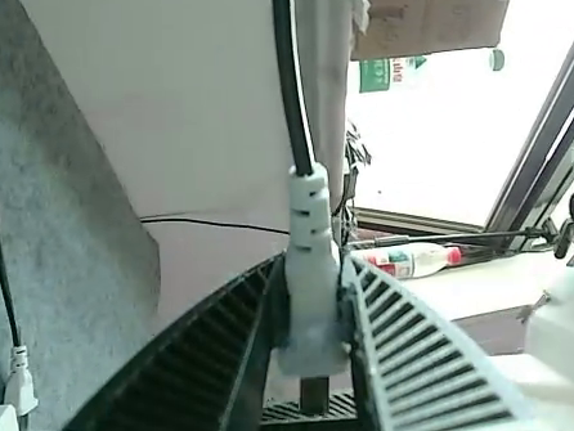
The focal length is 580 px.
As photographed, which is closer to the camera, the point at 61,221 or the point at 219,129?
the point at 61,221

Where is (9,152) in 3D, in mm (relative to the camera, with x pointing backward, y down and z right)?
(-413, -44, -189)

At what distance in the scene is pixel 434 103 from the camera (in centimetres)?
108.2

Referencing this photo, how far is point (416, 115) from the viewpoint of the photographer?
1.102 meters

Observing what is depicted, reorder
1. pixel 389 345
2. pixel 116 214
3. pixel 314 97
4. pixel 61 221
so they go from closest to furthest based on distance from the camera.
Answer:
pixel 389 345 → pixel 61 221 → pixel 314 97 → pixel 116 214

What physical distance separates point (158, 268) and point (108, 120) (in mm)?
286

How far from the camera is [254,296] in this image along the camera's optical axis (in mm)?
119

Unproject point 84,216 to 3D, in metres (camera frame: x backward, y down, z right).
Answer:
(-0.545, 0.001, -0.184)

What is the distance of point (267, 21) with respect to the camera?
0.503 metres

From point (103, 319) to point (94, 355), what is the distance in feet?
0.148

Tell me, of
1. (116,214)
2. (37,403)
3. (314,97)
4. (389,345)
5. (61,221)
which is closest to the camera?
(389,345)

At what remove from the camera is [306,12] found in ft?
1.585

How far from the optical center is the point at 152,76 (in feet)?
1.794

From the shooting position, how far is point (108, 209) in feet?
2.060

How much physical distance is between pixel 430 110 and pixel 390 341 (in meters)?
1.050

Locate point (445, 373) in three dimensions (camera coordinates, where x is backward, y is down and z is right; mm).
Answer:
(-91, 25, 25)

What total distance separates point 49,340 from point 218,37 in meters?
0.280

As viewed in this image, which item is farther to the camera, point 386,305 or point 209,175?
point 209,175

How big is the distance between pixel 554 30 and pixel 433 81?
222 mm

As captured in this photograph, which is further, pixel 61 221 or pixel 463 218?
pixel 463 218

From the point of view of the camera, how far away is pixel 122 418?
86mm

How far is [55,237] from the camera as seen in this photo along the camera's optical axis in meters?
0.471
